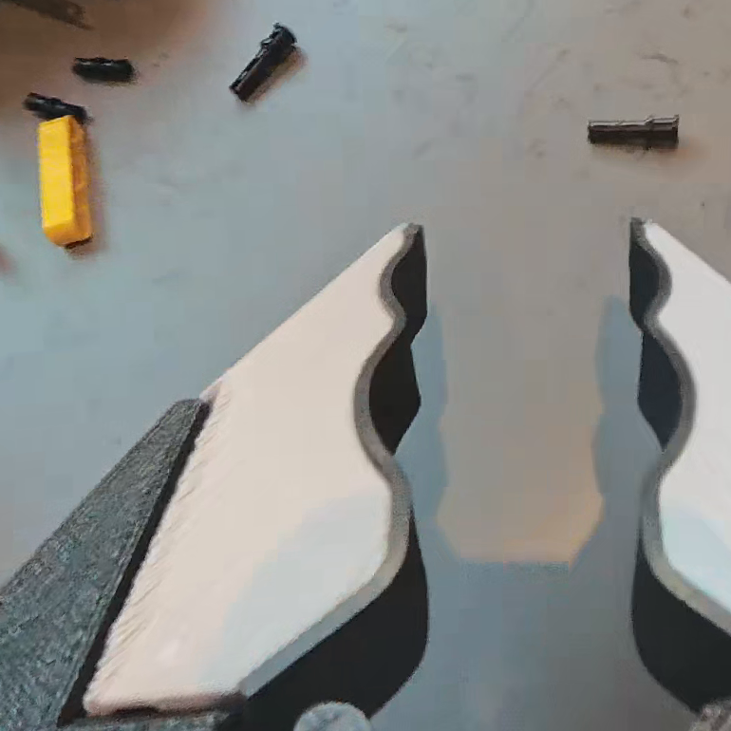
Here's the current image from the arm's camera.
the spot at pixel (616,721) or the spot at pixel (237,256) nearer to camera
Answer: the spot at pixel (616,721)
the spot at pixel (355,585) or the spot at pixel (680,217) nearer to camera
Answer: the spot at pixel (355,585)
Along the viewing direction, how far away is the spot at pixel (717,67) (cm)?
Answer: 18.8 centimeters
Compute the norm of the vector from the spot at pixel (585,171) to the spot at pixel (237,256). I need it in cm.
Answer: 9.3 centimeters
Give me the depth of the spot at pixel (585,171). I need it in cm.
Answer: 18.9 centimeters
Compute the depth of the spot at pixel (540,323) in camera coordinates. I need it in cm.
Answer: 18.0 centimeters
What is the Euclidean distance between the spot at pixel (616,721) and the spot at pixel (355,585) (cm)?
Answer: 10.4 centimeters
